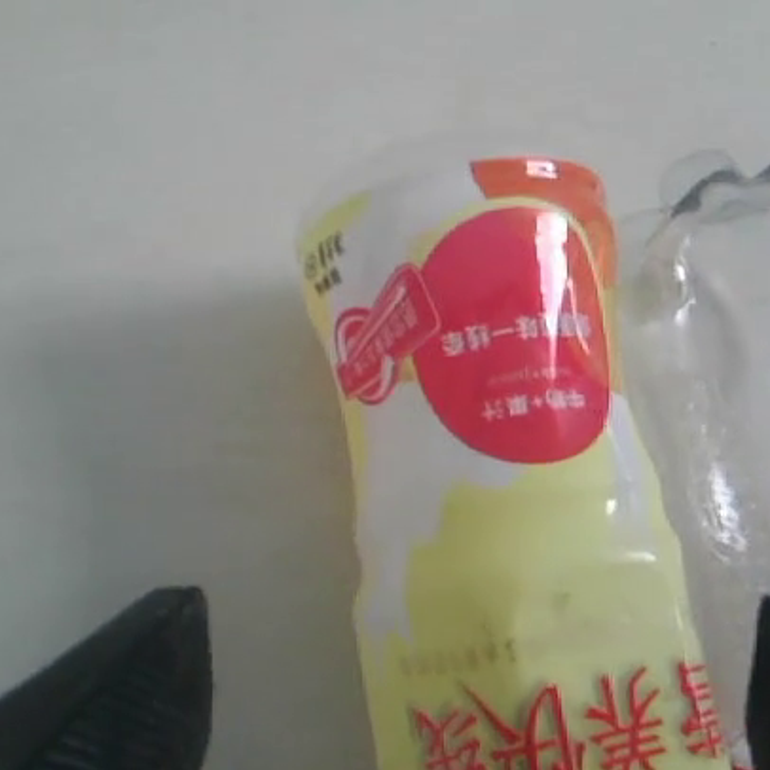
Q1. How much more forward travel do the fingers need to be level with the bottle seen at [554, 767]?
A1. Roughly 9 millimetres.

